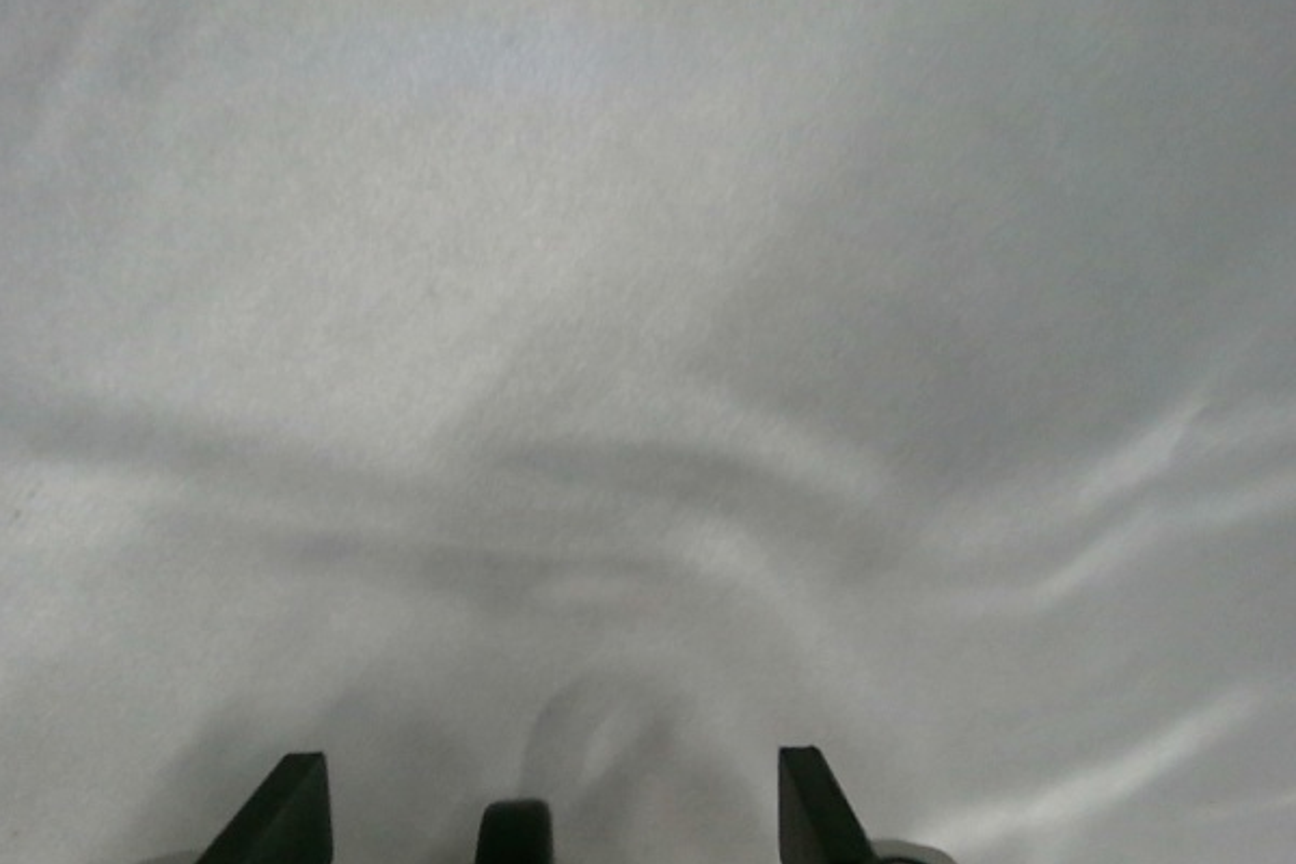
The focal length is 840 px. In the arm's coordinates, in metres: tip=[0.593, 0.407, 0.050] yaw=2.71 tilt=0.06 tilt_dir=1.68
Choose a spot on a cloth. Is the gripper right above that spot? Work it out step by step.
Cloth: pixel (584, 376)
Spot straight below the gripper: (559, 669)
Gap right in the image ≈ 0.007 m
Gap up in the image ≈ 0.073 m
Image right, in the arm's axes = (cos(yaw), sin(yaw)) = (cos(2.71), sin(2.71)) = (-0.908, 0.418)
Image up, in the arm's axes = (-sin(yaw), cos(yaw)) = (-0.418, -0.908)
Move = gap right × image right + gap up × image up = 0.007 × (-0.908, 0.418) + 0.073 × (-0.418, -0.908) = (-0.037, -0.063) m
Target = tip + move = (0.593, 0.407) + (-0.037, -0.063) = (0.556, 0.344) m
Distance to move = √((-0.037)² + (-0.063)²) = 0.073 m
Lined up (within 0.02 m)? 0.073 ≥ 0.02, so no
